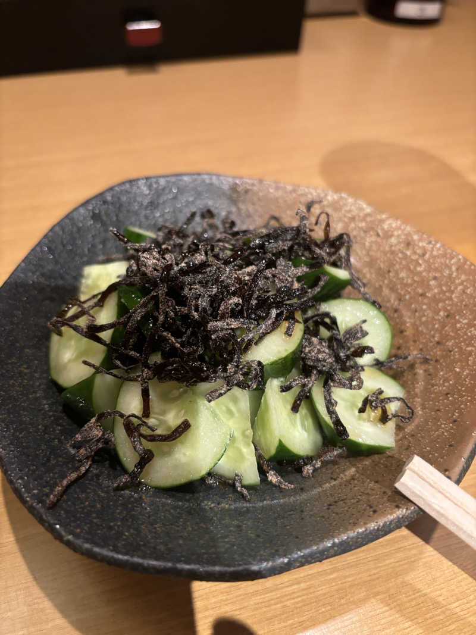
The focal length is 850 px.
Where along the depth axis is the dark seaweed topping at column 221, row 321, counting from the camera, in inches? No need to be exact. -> 10 in
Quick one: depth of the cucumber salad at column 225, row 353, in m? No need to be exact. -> 0.25 m
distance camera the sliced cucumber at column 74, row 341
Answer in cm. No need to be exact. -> 27 cm
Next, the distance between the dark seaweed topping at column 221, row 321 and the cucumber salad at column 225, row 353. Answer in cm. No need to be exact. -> 1 cm
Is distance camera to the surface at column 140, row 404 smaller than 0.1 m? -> no
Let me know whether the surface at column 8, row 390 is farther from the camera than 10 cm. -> yes
